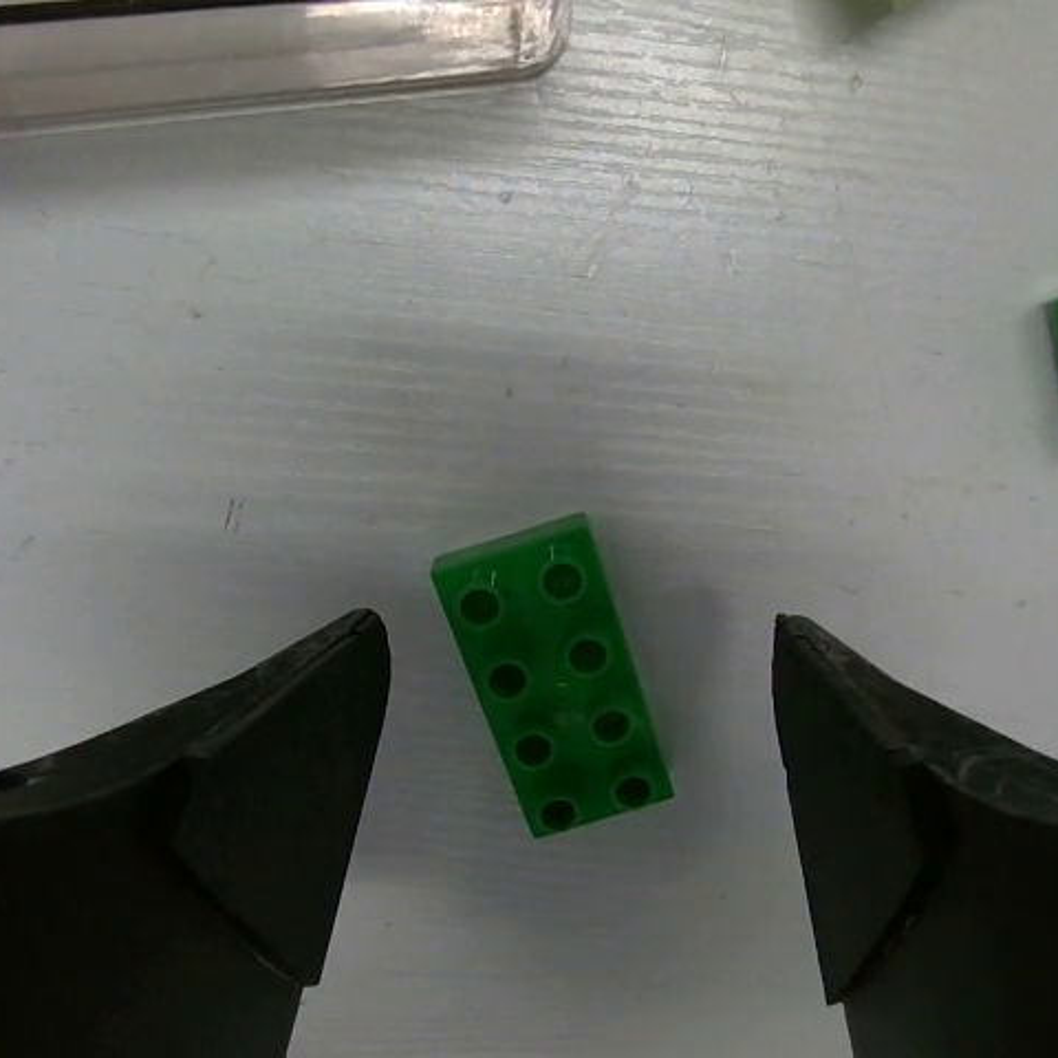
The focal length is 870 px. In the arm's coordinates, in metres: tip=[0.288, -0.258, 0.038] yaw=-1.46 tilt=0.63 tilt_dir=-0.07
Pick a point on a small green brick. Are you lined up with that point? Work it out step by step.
Small green brick: pixel (527, 605)
Spot straight below the gripper: (568, 602)
Offset right in the picture ≈ -0.008 m
Offset up in the picture ≈ 0.000 m
Picture right, in the arm's axes = (cos(yaw), sin(yaw)) = (cos(-1.46), sin(-1.46)) = (0.111, -0.994)
Picture up, in the arm's axes = (-sin(yaw), cos(yaw)) = (0.994, 0.111)
Move = offset right · picture right + offset up · picture up = -0.008 · (0.111, -0.994) + 0.000 · (0.994, 0.111) = (-0.001, 0.008) m
Target = tip + move = (0.288, -0.258) + (-0.001, 0.008) = (0.287, -0.250) m
Length of the move = √((-0.001)² + 0.008²) = 0.008 m
Lined up (within 0.02 m)? 0.008 < 0.02, so yes
